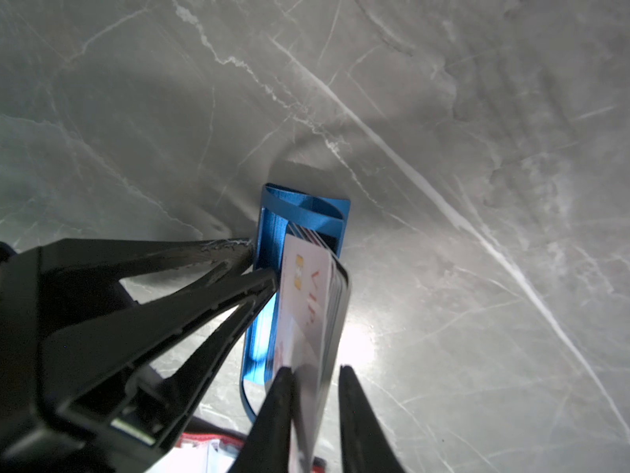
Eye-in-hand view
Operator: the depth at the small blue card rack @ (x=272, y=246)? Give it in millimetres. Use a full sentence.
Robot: From the viewpoint of this photo, the small blue card rack @ (x=272, y=246) is 141 millimetres away.
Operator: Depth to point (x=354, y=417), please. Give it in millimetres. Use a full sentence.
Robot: From where the picture was taken, point (x=354, y=417) is about 71 millimetres away.
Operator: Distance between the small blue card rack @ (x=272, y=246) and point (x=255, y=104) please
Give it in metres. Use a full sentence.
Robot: The real-world distance between the small blue card rack @ (x=272, y=246) and point (x=255, y=104) is approximately 0.067 metres.
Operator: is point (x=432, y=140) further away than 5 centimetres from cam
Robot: yes
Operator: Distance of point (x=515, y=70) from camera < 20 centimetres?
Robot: yes
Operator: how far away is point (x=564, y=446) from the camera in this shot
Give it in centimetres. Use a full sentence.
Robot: Along the camera's viewing axis, point (x=564, y=446) is 16.1 centimetres out.
